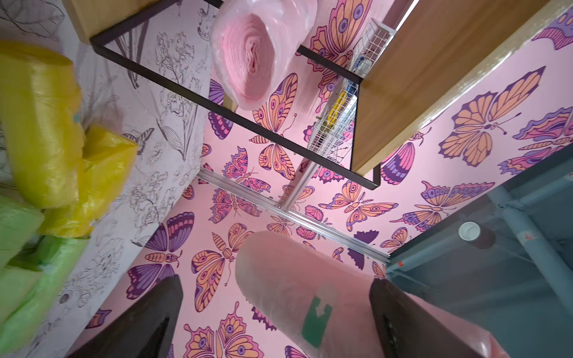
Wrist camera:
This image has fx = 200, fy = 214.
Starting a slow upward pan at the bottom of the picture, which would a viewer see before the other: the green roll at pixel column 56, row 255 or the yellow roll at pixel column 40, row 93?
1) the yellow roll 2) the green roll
2)
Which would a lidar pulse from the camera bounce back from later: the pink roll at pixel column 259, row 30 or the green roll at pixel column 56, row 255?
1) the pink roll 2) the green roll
2)
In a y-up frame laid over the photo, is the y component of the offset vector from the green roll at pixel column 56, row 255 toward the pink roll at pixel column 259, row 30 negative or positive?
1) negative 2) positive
2)
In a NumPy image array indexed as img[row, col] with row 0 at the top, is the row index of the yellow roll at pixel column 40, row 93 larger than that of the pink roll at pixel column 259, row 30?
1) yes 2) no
1)
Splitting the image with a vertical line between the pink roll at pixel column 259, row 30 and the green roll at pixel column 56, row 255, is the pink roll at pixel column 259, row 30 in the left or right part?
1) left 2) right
2)
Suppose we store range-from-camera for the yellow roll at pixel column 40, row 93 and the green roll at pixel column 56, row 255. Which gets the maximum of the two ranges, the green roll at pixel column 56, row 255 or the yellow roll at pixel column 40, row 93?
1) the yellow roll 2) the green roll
2)
